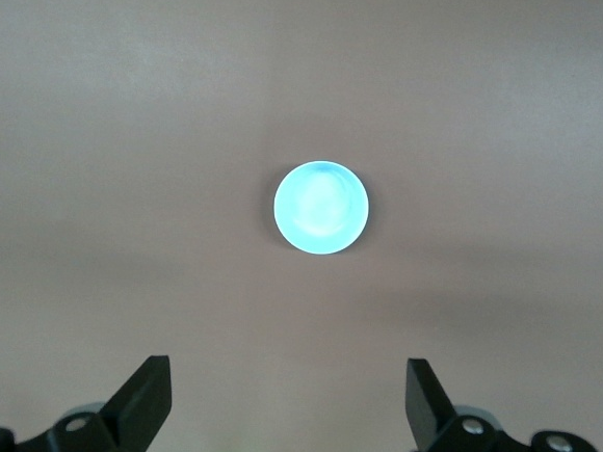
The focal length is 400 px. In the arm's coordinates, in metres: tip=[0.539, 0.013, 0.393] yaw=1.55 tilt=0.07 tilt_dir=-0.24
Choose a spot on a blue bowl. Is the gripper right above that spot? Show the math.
Blue bowl: at (321, 202)
Going straight down, the gripper lands at: (312, 213)
Error right in the image ≈ 0.014 m
Error up in the image ≈ 0.016 m
Image right, in the arm's axes = (cos(yaw), sin(yaw)) = (cos(1.55), sin(1.55)) = (0.021, 1.000)
Image up, in the arm's axes = (-sin(yaw), cos(yaw)) = (-1.000, 0.021)
Move = error right × image right + error up × image up = 0.014 × (0.021, 1.000) + 0.016 × (-1.000, 0.021) = (-0.016, 0.014) m
Goal = tip + move = (0.539, 0.013) + (-0.016, 0.014) = (0.523, 0.027) m
Distance to move = √((-0.016)² + 0.014²) = 0.021 m
Lined up (within 0.02 m)? 0.021 ≥ 0.02, so no
